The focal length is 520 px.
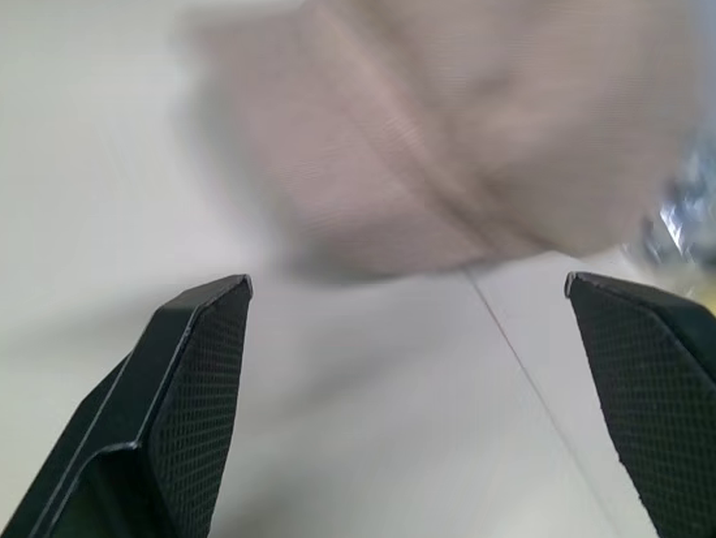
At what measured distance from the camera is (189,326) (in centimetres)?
7.0

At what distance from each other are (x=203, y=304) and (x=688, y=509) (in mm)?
71

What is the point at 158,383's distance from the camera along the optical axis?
0.062 m

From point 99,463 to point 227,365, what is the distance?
31 mm

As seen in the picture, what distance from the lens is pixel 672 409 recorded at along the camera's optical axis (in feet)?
0.236

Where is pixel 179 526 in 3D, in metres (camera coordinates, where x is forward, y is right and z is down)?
(0.064, -0.023, 0.033)

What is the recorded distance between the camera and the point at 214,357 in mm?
77

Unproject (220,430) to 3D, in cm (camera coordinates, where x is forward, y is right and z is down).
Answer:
(8.0, -2.2, 2.5)

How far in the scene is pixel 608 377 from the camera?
9.0 cm

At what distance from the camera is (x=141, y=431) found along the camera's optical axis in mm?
57

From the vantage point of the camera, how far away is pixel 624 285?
0.089 metres

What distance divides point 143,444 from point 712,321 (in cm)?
7.4

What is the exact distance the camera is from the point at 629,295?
8.3 cm

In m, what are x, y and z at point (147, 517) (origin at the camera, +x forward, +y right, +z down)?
(0.061, -0.025, 0.030)

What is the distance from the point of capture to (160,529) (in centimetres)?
6.3
